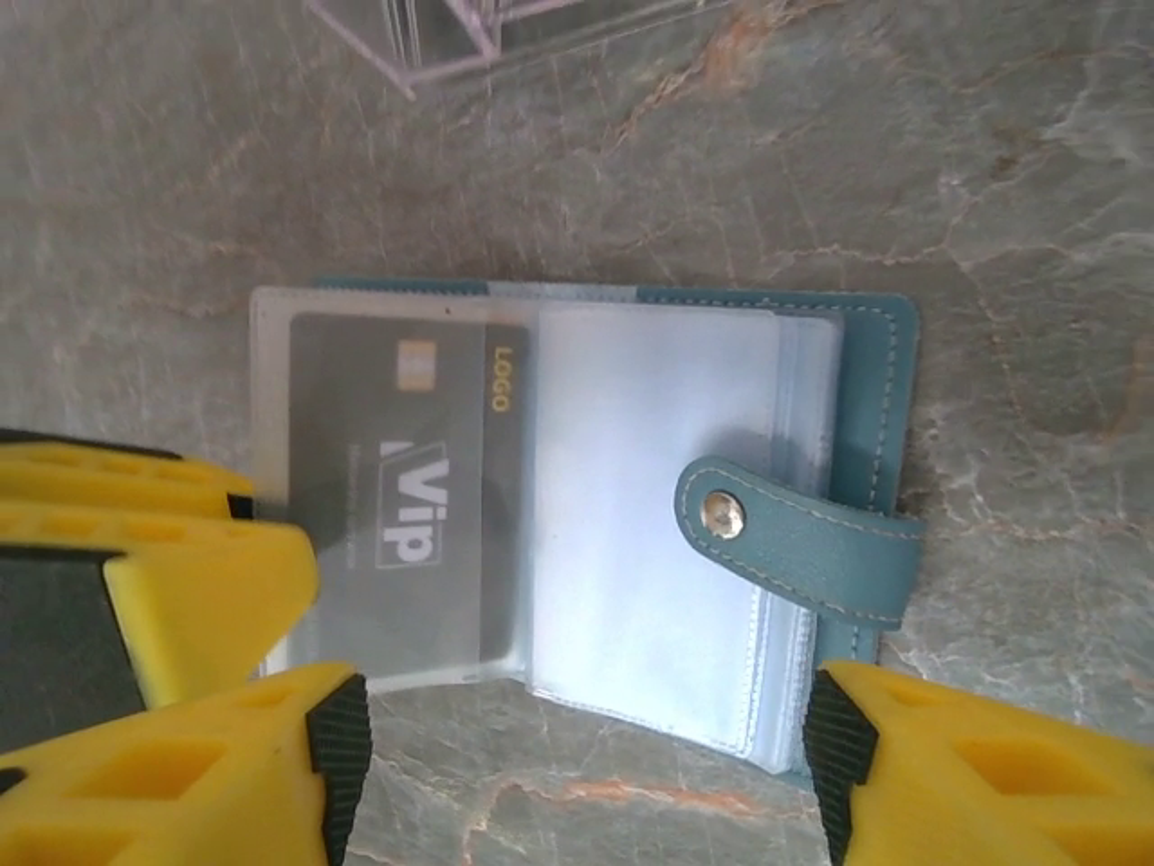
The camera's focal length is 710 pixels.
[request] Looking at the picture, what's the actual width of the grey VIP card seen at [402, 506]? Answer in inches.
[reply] Best guess: 2.1 inches.
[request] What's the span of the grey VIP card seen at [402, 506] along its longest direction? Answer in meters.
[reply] 0.084 meters, roughly.
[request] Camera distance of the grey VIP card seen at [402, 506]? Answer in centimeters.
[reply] About 16.0 centimeters.
